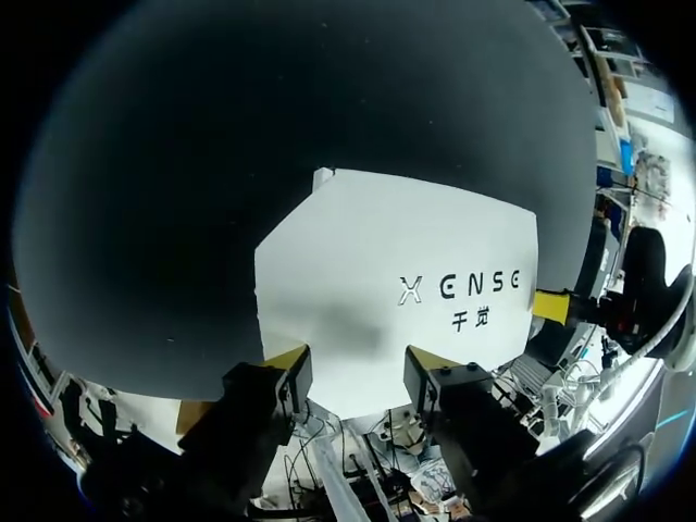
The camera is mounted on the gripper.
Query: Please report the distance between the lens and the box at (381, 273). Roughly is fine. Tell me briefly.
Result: Close to 122 mm.
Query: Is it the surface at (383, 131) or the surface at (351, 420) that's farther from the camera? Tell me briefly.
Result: The surface at (351, 420), I'd say.
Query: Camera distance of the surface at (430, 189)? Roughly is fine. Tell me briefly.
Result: I'd say 125 mm.
